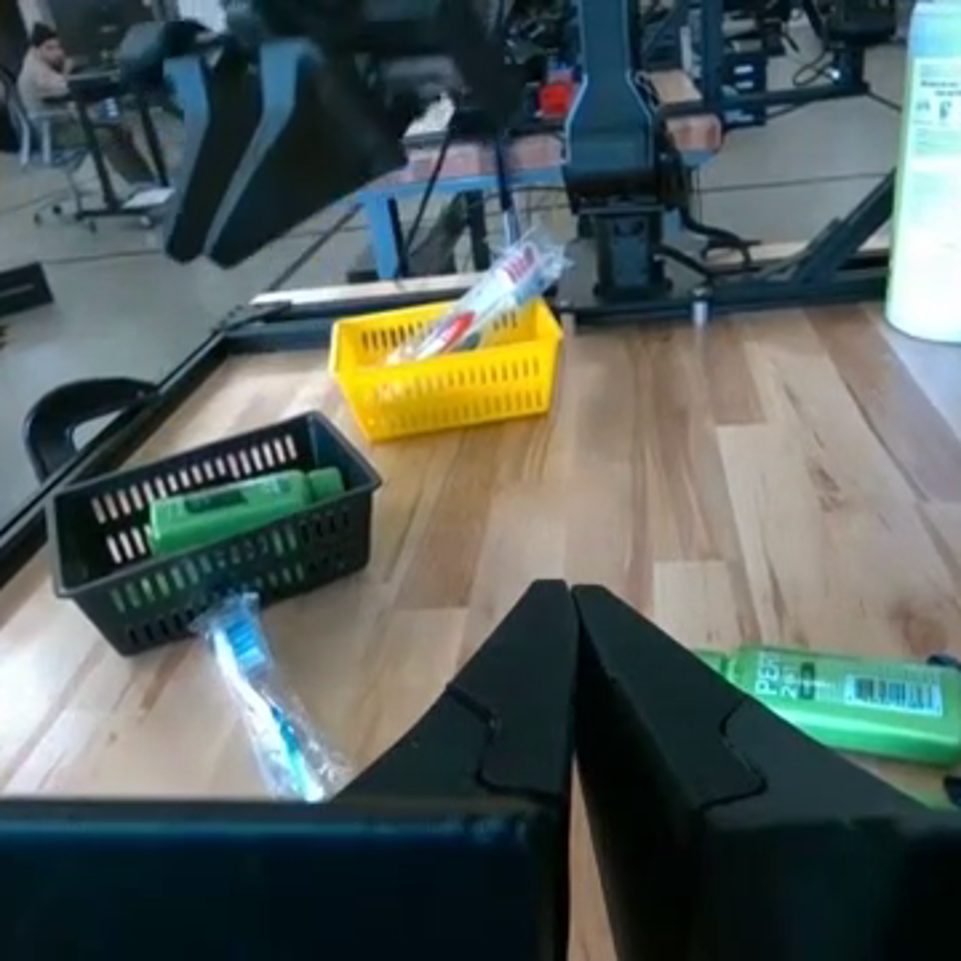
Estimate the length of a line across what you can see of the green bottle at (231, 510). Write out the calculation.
Real size ≈ 9.9 cm
Edges: (151, 530), (343, 484)
Size in the image = √((343 - 151)² + (530 - 484)²) = 197 px
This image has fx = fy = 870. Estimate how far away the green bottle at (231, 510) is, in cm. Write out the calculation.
Distance from the camera = focal length × real size / size in the image = 870 × 9.9 / 197 = 43.7 cm
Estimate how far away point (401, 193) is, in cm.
176.9
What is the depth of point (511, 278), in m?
0.634
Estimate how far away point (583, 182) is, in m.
0.669
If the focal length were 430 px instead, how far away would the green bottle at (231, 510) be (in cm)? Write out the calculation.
Distance from the camera = focal length × real size / size in the image = 430 × 9.9 / 197 = 21.6 cm
